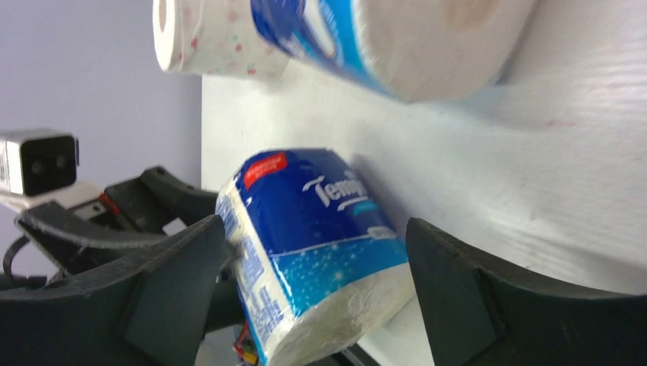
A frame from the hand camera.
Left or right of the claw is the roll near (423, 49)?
Right.
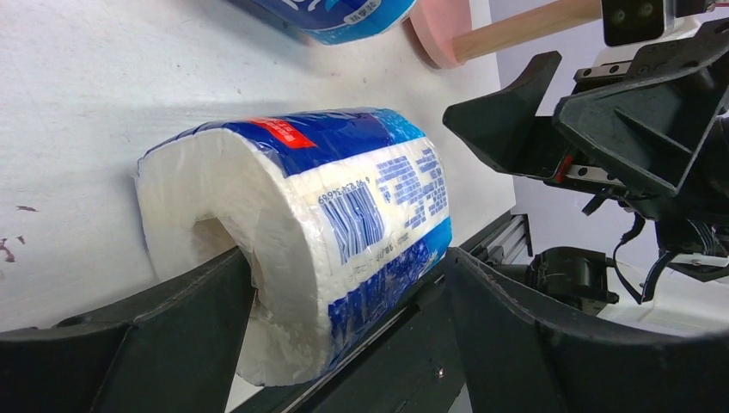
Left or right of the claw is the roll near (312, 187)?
Left.
